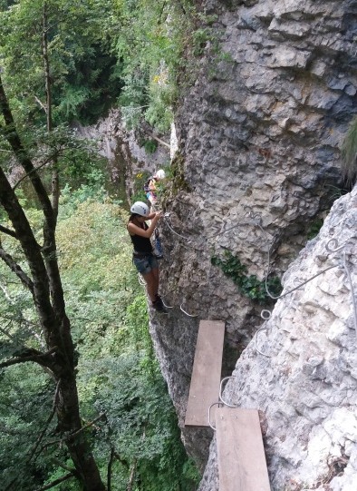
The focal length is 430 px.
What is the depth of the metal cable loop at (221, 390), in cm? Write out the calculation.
Opposite edges: (226, 376), (230, 407)
Actual size ≈ 29.0 cm
Size in pixels = √((230 − 226)² + (407 − 376)²) = 31 px
Depth = focal length × actual size ÷ size in pixels = 430 × 29.0 ÷ 31 = 402.3 cm
